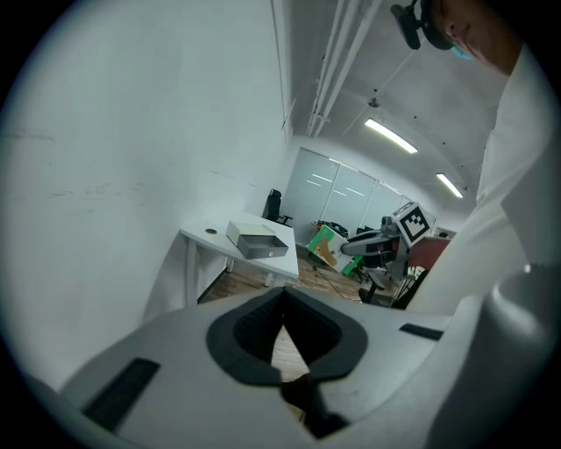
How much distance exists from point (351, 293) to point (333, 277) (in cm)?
42.6

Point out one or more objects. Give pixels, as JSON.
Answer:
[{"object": "glass partition", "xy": [337, 197]}]

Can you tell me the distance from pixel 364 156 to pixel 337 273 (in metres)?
3.01

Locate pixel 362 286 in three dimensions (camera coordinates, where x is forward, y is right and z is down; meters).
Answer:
(2.183, 1.558, 1.224)

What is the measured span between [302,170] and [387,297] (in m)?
2.99

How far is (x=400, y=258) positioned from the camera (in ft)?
0.68

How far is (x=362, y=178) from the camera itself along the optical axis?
3.06m

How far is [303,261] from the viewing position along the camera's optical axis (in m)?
2.48

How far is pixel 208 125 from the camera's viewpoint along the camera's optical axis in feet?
1.52

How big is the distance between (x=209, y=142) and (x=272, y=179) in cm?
203.3

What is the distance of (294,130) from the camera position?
9.674ft

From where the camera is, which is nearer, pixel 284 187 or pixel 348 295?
pixel 348 295

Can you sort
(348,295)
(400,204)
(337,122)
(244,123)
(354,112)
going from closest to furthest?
1. (244,123)
2. (348,295)
3. (354,112)
4. (337,122)
5. (400,204)

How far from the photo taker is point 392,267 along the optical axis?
226mm

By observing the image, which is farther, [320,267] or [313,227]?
[313,227]

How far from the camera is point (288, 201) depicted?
3.25 meters

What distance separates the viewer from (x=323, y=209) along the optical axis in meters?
3.23

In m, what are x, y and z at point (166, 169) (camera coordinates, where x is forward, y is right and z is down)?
(0.358, -0.405, -0.188)
